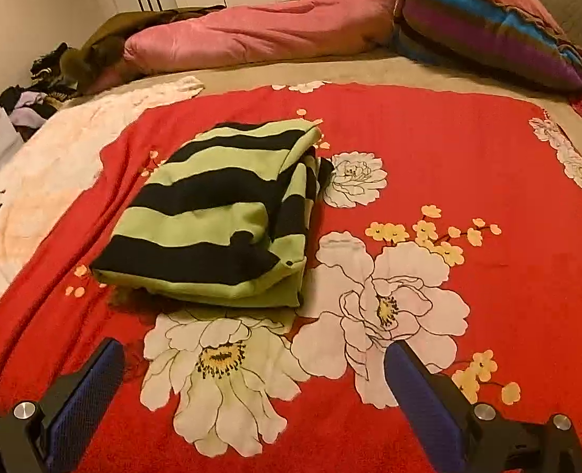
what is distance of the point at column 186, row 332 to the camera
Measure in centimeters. 26.0 cm
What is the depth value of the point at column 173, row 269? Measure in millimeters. 266 mm
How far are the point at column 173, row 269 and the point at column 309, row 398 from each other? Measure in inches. 6.2 in
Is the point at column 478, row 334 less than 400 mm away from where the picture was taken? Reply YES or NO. YES
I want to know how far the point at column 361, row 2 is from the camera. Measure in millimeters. 676 mm
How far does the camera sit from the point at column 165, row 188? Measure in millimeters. 328 mm
